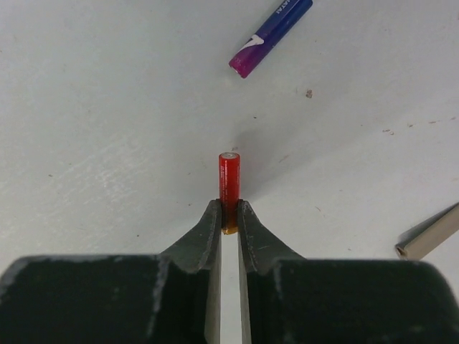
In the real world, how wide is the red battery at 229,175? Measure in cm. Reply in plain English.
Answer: That'd be about 1.0 centimetres.
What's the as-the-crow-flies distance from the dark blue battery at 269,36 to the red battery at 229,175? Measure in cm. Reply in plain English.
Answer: It comes to 6.5 centimetres.
